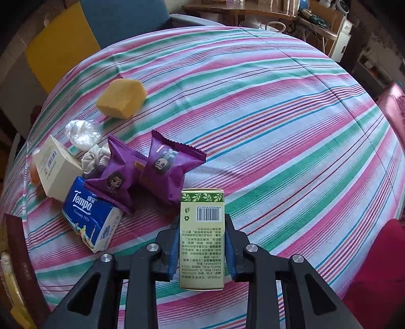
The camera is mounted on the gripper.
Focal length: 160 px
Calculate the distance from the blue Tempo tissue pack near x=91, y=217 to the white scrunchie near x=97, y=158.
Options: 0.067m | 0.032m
0.067m
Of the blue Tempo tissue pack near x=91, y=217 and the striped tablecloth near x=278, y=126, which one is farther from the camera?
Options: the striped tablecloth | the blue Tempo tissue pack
the striped tablecloth
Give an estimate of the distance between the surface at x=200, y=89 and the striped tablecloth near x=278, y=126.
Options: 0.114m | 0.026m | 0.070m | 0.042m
0.114m
